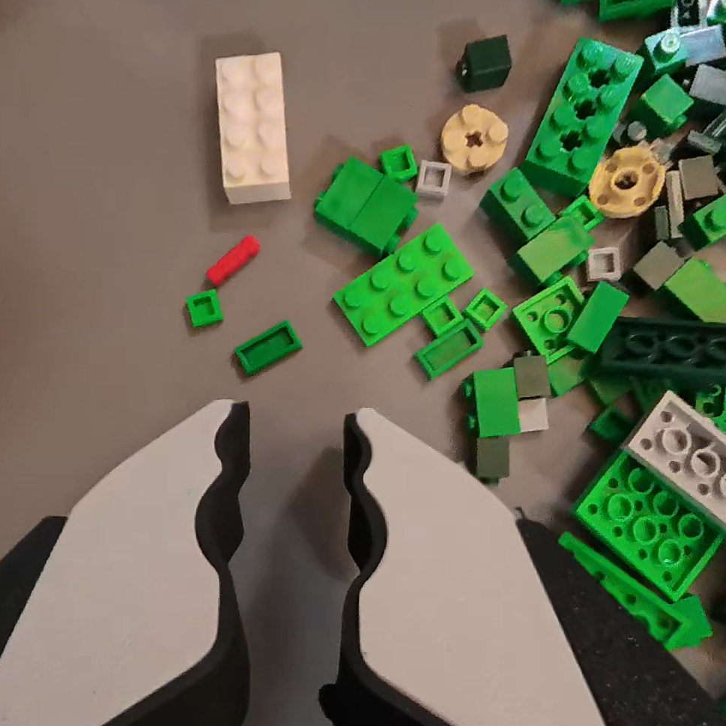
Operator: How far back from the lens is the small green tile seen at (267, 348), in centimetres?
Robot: 15.5 centimetres.
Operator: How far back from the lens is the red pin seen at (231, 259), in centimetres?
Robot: 15.6 centimetres.
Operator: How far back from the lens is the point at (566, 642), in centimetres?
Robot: 7.3 centimetres.
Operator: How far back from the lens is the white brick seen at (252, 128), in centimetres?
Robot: 15.8 centimetres.
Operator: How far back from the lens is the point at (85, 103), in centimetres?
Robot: 16.7 centimetres.
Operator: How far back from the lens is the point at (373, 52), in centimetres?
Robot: 17.3 centimetres.
